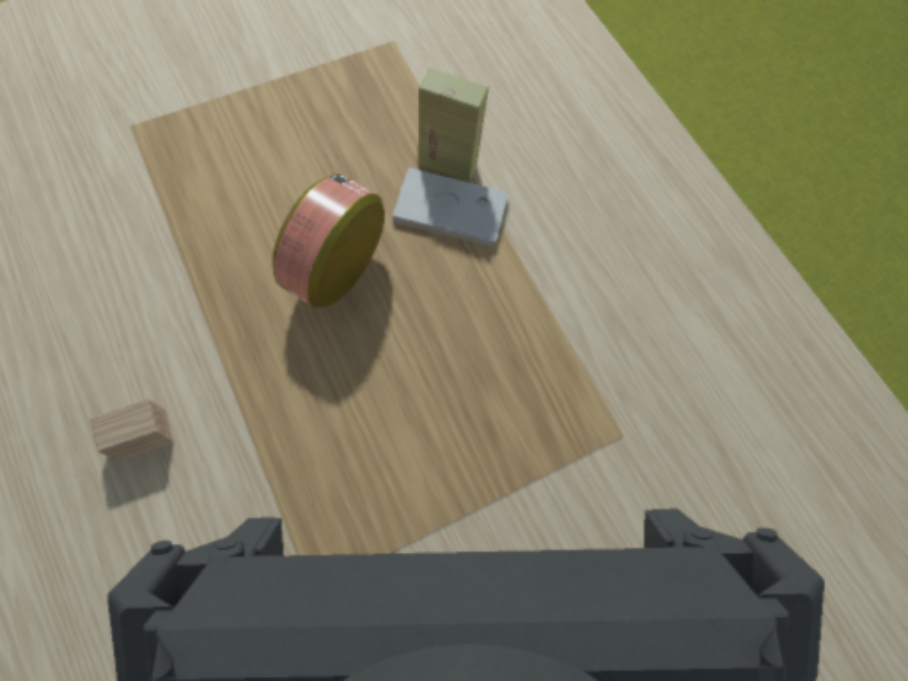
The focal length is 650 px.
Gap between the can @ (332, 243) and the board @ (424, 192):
0.024 meters
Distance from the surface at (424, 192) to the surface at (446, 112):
0.067 meters
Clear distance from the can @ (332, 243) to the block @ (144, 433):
0.105 meters
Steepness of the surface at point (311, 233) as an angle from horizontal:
24°
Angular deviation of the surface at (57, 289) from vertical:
90°
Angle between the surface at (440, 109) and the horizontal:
90°
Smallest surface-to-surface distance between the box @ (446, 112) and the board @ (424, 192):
0.005 meters
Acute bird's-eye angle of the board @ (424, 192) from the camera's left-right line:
14°
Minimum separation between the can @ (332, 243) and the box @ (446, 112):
0.067 meters
